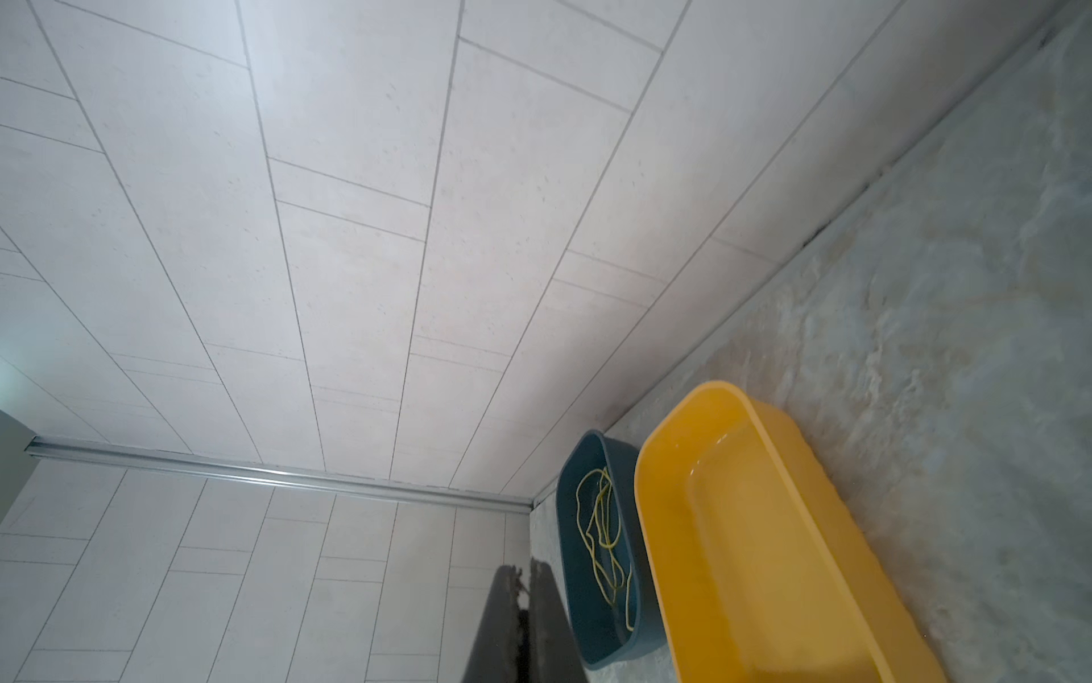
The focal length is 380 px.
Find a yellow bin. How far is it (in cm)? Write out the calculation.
Location: (779, 599)
Edges: (664, 625), (850, 516)
Size in the image = √((850 - 664)² + (625 - 516)²) = 216 px
Physical size ≈ 16.6 cm
Distance from the camera = focal length · physical size / size in the image = 380 · 16.6 / 216 = 29.2 cm
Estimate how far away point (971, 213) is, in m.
0.240
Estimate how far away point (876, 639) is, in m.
0.192
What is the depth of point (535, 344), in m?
0.498
